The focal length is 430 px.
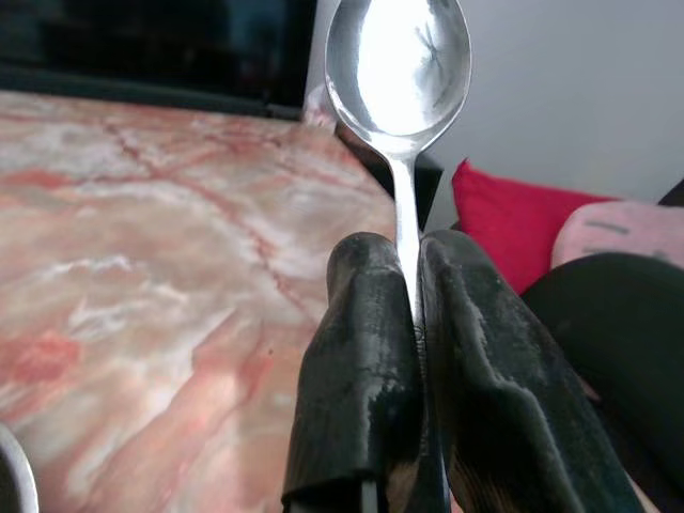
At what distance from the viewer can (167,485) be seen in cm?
20.9

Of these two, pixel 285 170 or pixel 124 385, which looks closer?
pixel 124 385

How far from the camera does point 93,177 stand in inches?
18.86

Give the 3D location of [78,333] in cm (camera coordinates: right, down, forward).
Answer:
(-17.1, 5.3, 28.1)

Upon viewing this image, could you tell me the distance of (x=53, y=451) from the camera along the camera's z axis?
21.4cm

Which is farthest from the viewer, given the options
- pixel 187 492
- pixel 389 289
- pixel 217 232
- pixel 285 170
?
pixel 285 170

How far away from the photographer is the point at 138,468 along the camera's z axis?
21.3 centimetres

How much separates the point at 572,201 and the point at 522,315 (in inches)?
38.29

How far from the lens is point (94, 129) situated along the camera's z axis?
612 mm

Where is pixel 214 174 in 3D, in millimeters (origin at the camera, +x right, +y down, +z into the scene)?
(-160, -102, 548)

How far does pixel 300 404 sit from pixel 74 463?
0.204 metres

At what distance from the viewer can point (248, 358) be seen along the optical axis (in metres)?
0.290

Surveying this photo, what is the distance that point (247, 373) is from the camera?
279mm

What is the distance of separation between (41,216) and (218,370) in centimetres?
25.4

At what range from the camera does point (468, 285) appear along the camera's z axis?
6.8 centimetres

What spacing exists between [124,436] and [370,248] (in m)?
0.207

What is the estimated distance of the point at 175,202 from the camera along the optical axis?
1.522ft

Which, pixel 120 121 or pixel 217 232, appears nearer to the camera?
pixel 217 232

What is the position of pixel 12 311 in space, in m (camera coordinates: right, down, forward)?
(-0.220, 0.039, 0.287)

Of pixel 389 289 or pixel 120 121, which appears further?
pixel 120 121

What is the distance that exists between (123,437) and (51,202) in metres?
0.295

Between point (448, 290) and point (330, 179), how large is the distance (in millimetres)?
563

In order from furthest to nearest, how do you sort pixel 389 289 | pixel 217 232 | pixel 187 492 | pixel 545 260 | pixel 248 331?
pixel 545 260 → pixel 217 232 → pixel 248 331 → pixel 187 492 → pixel 389 289
